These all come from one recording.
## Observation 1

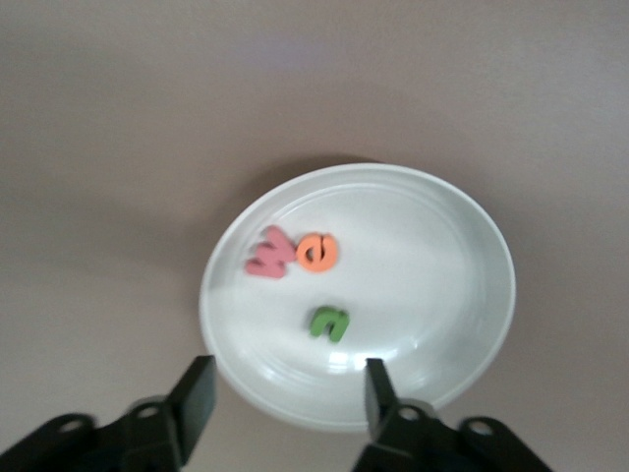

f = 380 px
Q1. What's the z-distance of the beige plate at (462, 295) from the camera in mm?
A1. 257 mm.

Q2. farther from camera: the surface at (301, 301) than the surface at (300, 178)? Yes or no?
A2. Yes.

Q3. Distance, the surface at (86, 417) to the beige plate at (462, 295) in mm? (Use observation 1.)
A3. 222 mm.

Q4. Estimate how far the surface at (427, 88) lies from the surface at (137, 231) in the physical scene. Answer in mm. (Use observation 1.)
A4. 197 mm.

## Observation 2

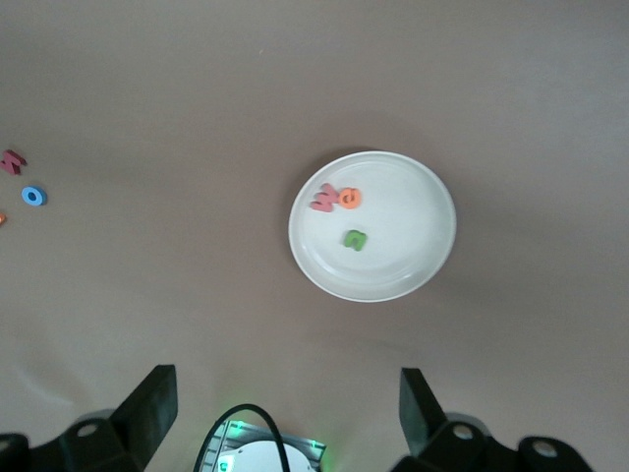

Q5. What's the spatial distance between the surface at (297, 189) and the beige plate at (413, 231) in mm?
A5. 153 mm.

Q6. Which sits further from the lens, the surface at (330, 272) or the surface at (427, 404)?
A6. The surface at (330, 272).

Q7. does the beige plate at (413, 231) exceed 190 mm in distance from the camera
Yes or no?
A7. Yes.

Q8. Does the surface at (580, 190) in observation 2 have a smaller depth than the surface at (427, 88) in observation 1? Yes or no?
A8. No.

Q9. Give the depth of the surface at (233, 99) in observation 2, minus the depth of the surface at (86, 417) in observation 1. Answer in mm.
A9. 314 mm.

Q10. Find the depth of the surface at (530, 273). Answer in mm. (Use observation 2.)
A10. 497 mm.

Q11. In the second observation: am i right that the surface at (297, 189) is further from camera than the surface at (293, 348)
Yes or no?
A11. No.

